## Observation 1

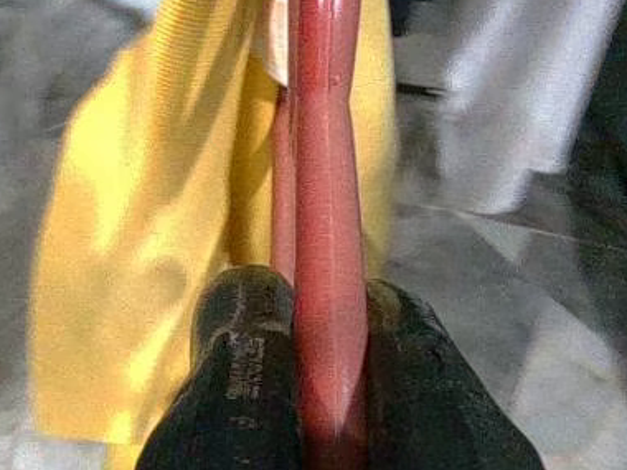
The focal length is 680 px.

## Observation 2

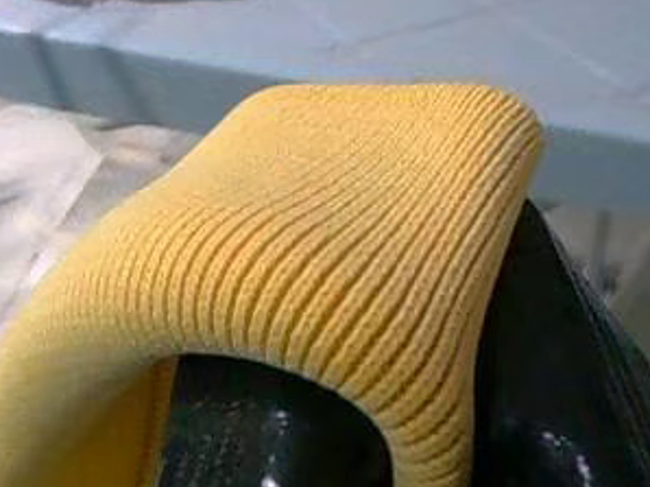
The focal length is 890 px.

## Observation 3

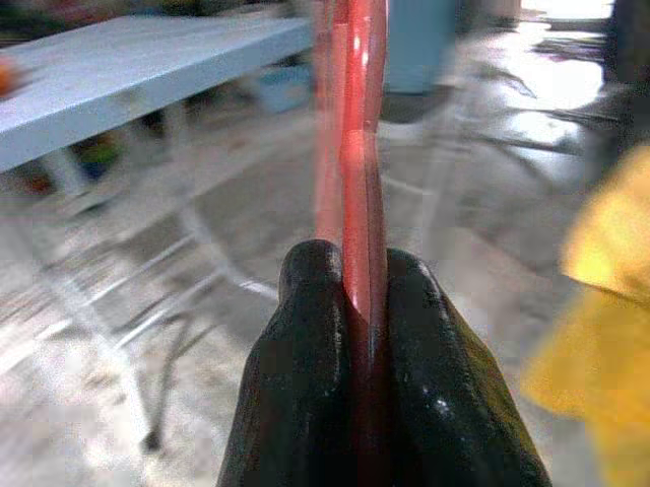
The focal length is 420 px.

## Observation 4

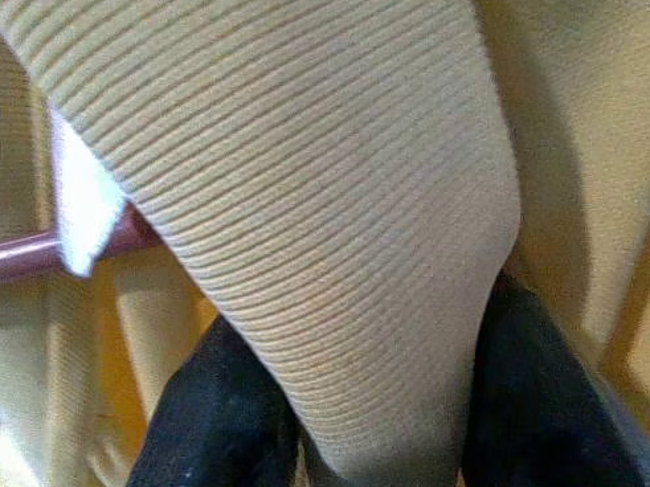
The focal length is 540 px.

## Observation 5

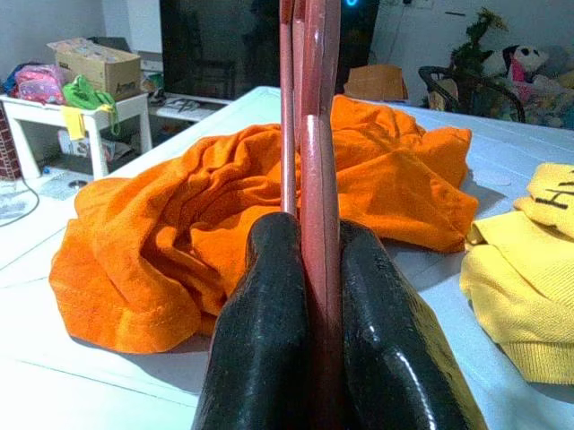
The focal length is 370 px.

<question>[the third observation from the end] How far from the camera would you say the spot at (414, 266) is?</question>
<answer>The distance between the lens and the spot at (414, 266) is 79 millimeters.</answer>
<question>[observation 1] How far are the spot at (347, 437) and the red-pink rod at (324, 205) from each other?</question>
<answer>The direct distance between the spot at (347, 437) and the red-pink rod at (324, 205) works out to 30 millimeters.</answer>
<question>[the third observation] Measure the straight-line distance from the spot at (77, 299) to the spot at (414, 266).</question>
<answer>The 3D distance between the spot at (77, 299) and the spot at (414, 266) comes to 978 millimeters.</answer>
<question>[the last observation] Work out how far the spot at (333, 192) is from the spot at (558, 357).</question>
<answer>distance from the spot at (333, 192) to the spot at (558, 357) is roughly 176 millimeters</answer>
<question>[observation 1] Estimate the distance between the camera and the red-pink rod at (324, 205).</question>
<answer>The distance between the lens and the red-pink rod at (324, 205) is 86 millimeters.</answer>
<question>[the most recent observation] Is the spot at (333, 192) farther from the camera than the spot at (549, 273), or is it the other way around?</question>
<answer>Out of the spot at (333, 192) and the spot at (549, 273), the one further from the camera is the spot at (549, 273).</answer>
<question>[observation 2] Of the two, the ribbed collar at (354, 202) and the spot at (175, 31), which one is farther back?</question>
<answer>Given the ribbed collar at (354, 202) and the spot at (175, 31), the farther one from the lens is the spot at (175, 31).</answer>
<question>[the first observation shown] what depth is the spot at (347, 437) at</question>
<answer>The camera's distance to the spot at (347, 437) comes out to 70 millimeters.</answer>
